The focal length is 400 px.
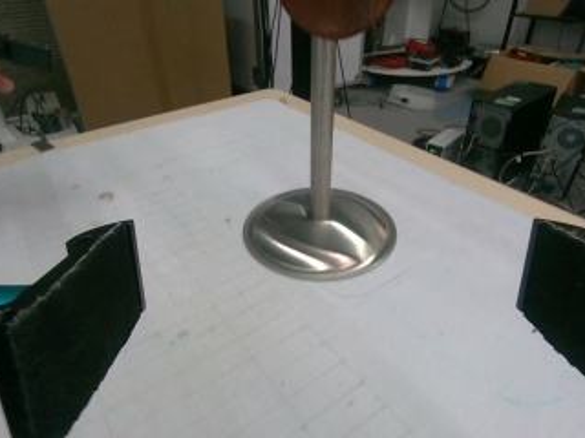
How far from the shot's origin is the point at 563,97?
1.597 meters

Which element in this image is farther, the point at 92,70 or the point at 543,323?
the point at 92,70

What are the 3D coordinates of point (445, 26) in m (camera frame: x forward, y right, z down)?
(3.254, 1.250, -1.581)

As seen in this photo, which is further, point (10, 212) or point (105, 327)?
point (10, 212)

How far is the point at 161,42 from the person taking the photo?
6.029 ft

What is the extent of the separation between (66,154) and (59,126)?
1.846 meters

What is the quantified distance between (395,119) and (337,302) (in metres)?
2.255

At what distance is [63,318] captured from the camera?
0.197 ft

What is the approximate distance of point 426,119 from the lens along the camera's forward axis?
2.374 metres

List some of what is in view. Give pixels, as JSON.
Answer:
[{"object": "spoon bowl", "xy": [335, 15]}]

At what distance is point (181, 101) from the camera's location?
2.020m

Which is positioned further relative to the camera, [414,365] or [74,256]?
[414,365]

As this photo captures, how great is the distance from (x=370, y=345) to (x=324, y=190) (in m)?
0.144

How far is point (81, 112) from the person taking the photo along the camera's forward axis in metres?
1.836

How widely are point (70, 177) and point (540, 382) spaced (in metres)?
0.522

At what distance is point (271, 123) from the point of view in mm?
626

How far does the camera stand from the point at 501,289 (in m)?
0.320

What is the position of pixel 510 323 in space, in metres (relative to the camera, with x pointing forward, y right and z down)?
(0.291, 0.160, 0.077)
